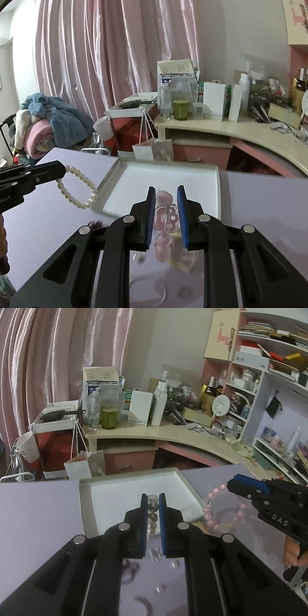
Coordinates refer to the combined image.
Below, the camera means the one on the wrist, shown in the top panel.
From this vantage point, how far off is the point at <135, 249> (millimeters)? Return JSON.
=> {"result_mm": 65}
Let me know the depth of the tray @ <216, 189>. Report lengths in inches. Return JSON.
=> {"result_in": 13.1}
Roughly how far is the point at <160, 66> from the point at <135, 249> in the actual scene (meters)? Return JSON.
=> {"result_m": 0.842}
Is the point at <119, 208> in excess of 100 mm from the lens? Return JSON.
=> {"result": true}
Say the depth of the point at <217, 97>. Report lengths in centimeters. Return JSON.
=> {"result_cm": 62.2}
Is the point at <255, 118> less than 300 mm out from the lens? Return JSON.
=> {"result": false}
